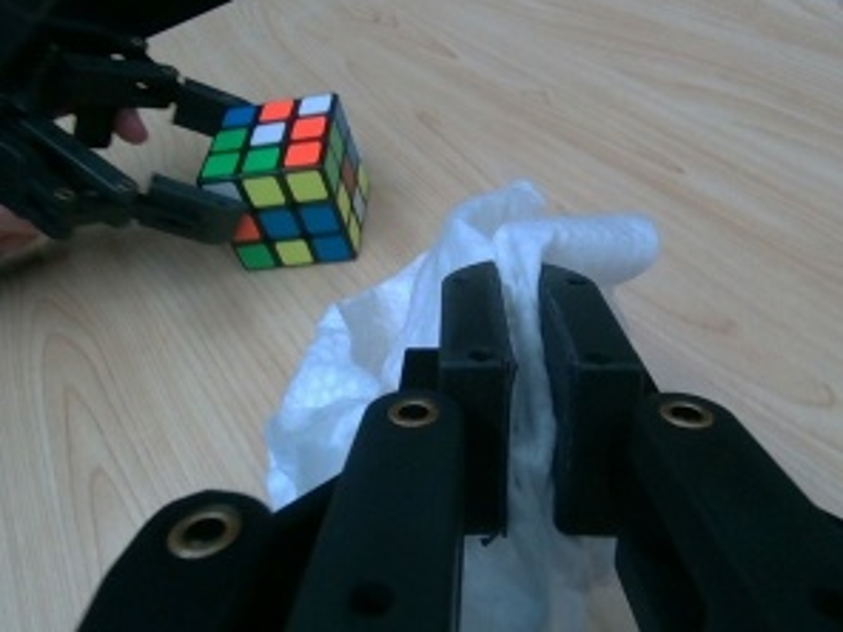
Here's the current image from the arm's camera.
Operator: The arm sets a ruler down so it separates the wipe from the multicoloured plastic puzzle cube located at 283,160. Which side of the ruler is the wipe on in the image, right or left?
Robot: Right.
Operator: From the camera, which is not to the right of the other, the multicoloured plastic puzzle cube located at 283,160 or the wipe?
Robot: The multicoloured plastic puzzle cube.
